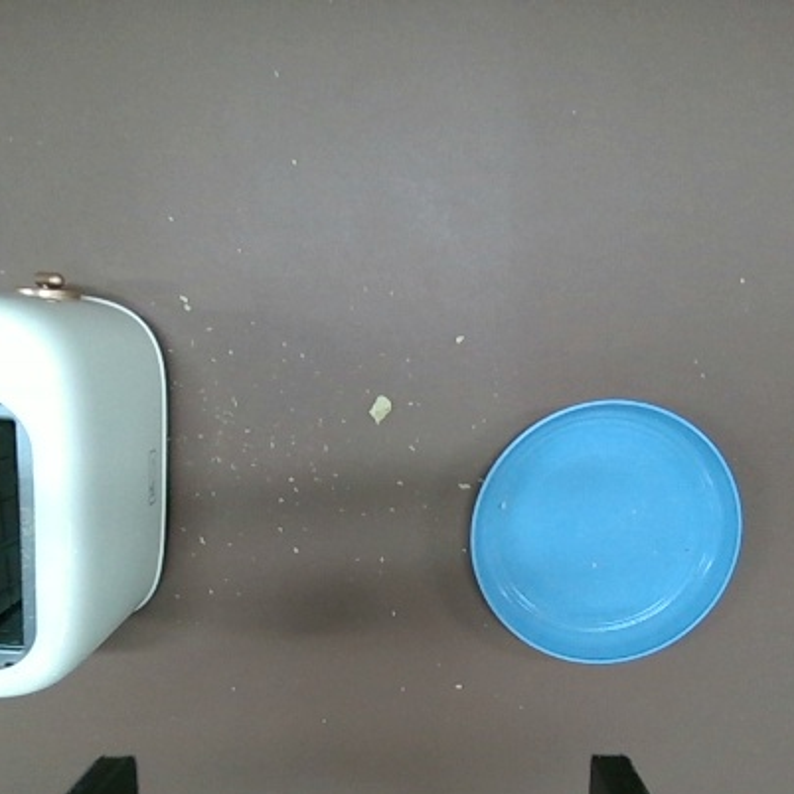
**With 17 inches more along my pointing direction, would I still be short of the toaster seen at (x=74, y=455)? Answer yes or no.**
No.

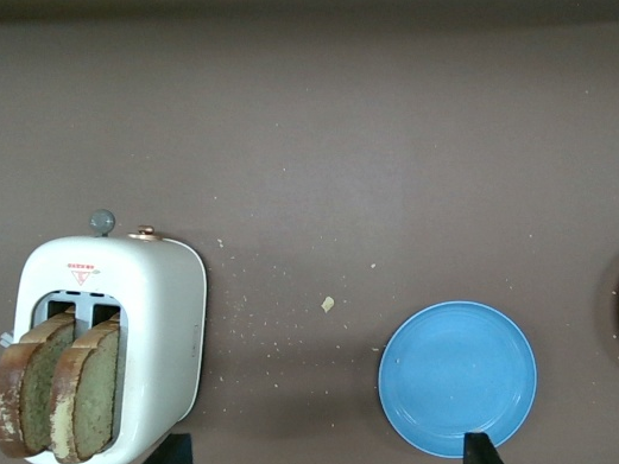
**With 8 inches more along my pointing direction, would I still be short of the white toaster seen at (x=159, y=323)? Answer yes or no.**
Yes.

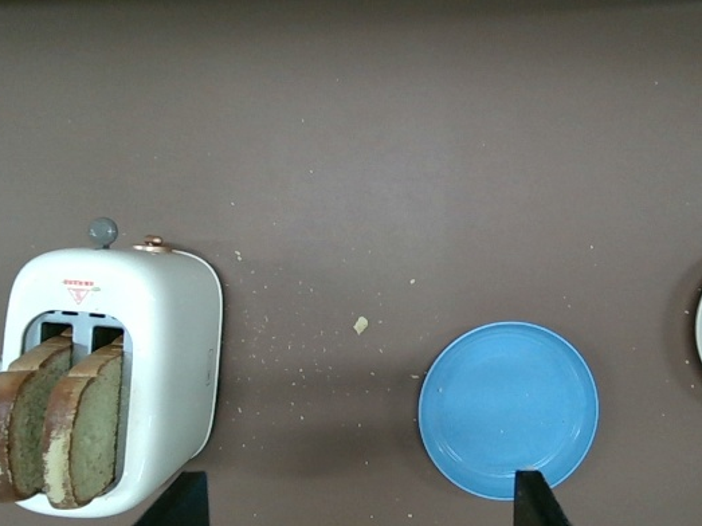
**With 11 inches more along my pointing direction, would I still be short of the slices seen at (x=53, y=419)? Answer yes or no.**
No.

